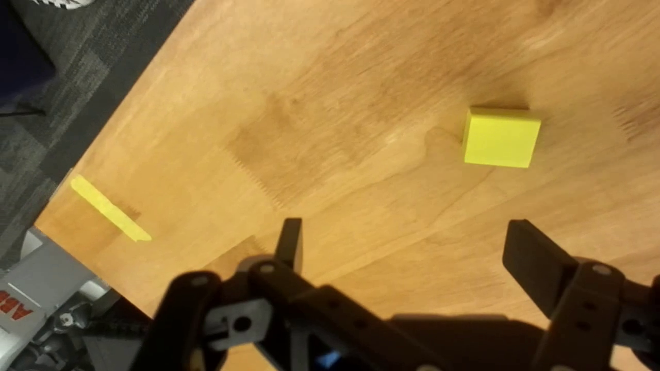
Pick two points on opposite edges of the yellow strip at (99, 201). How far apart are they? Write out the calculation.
True span: about 9.0 cm
Endpoints: (72, 178), (145, 241)
Span in the image = sqrt((145 - 72)^2 + (241 - 178)^2) = 96 px
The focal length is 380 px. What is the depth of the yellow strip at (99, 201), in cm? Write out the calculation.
Distance from the camera = focal length * true span / span in the image = 380 * 9.0 / 96 = 35.6 cm
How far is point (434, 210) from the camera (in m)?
0.27
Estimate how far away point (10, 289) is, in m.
1.35
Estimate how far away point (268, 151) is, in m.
0.28
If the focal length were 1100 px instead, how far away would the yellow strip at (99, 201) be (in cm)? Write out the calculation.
Distance from the camera = focal length * true span / span in the image = 1100 * 9.0 / 96 = 103.1 cm
